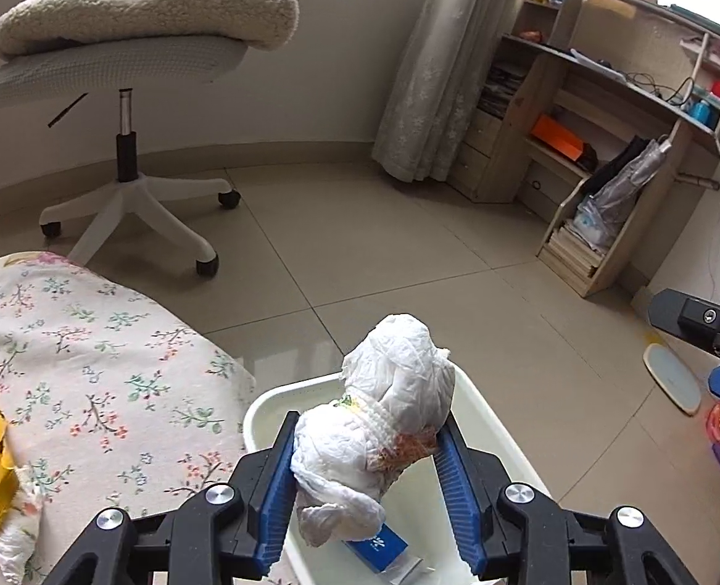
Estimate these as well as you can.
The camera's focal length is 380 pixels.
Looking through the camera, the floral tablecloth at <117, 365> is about 28.9 centimetres away.
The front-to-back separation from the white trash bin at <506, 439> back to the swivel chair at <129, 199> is 42.0 centimetres.
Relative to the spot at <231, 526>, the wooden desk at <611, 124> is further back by 105.1 centimetres.
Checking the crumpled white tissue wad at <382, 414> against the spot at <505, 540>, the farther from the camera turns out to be the crumpled white tissue wad at <382, 414>.
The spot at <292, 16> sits 47.6 centimetres from the camera.
